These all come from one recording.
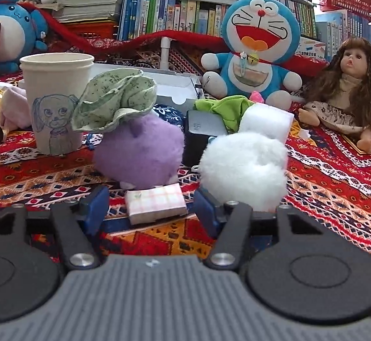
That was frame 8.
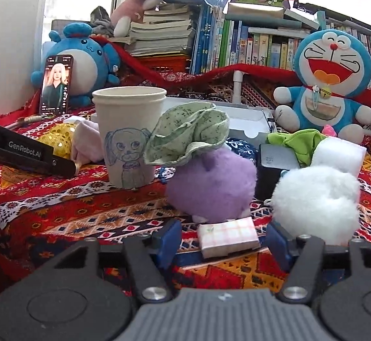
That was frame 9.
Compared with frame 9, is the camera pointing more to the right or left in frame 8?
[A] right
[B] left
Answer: A
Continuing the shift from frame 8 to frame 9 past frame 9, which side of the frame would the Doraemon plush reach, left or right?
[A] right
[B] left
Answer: A
